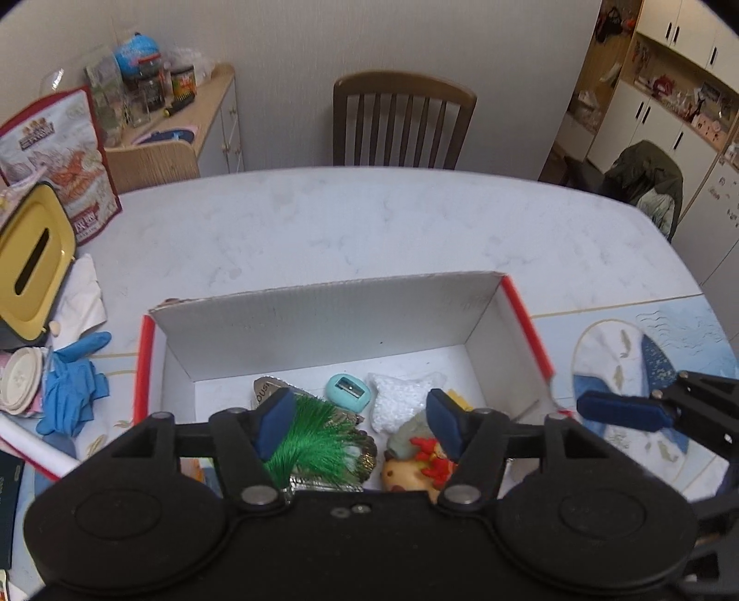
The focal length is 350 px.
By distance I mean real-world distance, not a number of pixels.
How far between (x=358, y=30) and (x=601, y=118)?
224.5 cm

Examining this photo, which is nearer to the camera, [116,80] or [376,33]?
[116,80]

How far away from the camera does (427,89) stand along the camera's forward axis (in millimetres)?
853

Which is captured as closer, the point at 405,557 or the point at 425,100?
the point at 405,557

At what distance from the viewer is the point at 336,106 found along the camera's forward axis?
847 mm

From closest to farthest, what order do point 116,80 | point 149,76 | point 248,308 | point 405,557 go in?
point 405,557, point 248,308, point 116,80, point 149,76

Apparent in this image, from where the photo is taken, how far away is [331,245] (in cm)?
40.4

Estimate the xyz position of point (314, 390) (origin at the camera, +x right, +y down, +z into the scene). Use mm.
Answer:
(-42, 66, 295)

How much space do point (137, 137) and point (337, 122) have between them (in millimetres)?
575

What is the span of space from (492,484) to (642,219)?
84.4 centimetres

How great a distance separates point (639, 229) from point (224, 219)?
0.791m

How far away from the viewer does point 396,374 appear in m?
0.311

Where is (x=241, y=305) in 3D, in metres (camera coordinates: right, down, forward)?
(-0.083, -0.007, 0.226)

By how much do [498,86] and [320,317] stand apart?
3.903 ft

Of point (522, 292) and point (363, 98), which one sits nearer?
point (522, 292)

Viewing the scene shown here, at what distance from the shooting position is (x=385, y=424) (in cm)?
27.3

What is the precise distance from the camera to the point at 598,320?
0.381 m

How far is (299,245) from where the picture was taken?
0.399 m

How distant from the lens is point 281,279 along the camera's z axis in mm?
368

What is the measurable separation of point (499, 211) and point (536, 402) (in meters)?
0.356

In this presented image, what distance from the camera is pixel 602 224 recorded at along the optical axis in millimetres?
523

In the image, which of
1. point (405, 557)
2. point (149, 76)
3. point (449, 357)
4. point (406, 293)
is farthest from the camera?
point (149, 76)

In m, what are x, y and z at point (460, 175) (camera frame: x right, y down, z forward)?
(0.165, -0.237, 0.533)
